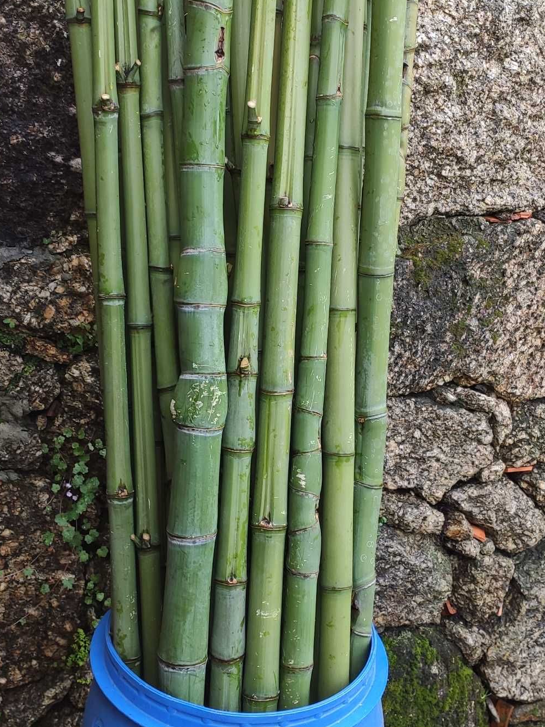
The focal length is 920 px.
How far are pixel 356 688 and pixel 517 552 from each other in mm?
910

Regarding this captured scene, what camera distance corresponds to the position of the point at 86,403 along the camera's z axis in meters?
1.72

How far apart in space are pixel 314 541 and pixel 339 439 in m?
0.15

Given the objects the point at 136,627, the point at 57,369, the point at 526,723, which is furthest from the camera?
the point at 526,723

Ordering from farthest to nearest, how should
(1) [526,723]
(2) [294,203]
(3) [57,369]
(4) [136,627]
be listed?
1. (1) [526,723]
2. (3) [57,369]
3. (4) [136,627]
4. (2) [294,203]

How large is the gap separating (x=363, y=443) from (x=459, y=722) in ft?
3.51

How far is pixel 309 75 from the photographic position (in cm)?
125

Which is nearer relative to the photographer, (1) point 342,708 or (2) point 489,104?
(1) point 342,708

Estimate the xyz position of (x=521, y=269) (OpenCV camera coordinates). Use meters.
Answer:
(0.54, -0.20, 1.96)

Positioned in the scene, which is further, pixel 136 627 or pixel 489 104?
pixel 489 104

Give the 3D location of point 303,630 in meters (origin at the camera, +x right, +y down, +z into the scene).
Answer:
(0.05, 0.39, 1.36)

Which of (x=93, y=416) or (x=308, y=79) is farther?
(x=93, y=416)

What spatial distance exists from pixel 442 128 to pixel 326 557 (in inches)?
35.2

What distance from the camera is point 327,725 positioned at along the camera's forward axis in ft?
4.34

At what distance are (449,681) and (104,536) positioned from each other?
0.91m

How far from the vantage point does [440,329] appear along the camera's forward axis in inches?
75.6

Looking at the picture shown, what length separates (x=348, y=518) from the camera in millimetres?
1388

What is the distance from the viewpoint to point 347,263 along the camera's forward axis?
130cm

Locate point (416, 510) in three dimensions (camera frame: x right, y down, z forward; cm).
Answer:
(32, 32, 203)

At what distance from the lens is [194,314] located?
1.20m

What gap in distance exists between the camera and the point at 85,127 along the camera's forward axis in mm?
1330

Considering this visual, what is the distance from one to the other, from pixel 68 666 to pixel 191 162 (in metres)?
1.11

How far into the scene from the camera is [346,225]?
1293mm
